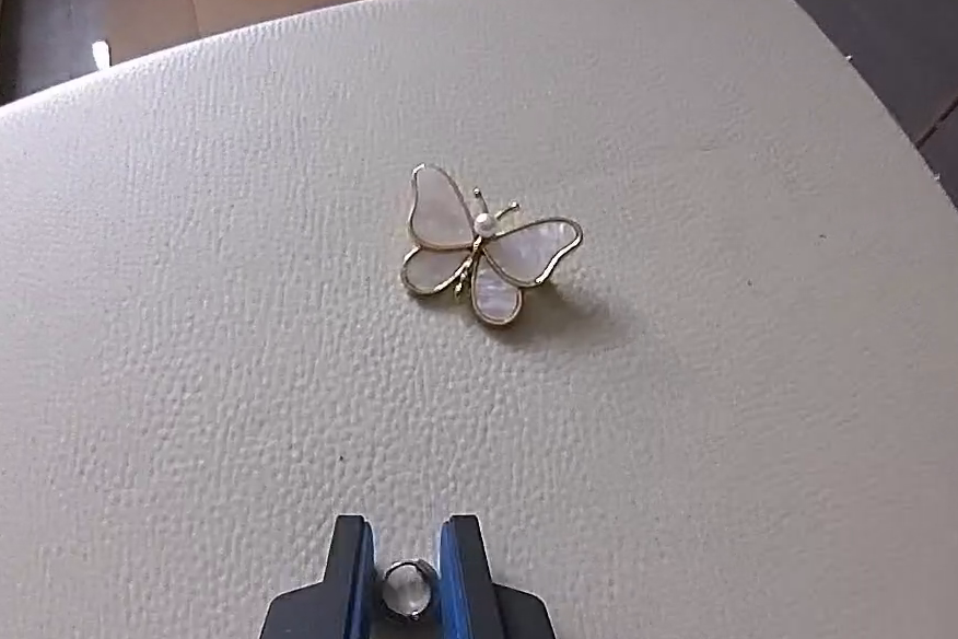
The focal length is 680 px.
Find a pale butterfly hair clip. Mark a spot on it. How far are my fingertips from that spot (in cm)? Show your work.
Where the fingertips would meet: at (400, 536), depth ≈ 13.1 cm
Pale butterfly hair clip: at (483, 259), depth ≈ 14.4 cm
Ahead = object depth - fingertip depth = 14.4 - 13.1 = 1.3 cm
Right of the fingertips ≈ 1.8 cm
Down from the fingertips ≈ -5.7 cm
Distance = sqrt(ahead^2 + right^2 + down^2) = sqrt(1.3^2 + 1.8^2 + (-5.7)^2) = 6.1 cm
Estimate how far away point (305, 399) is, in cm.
13.5
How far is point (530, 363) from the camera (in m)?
0.140
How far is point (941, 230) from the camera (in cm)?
15.8
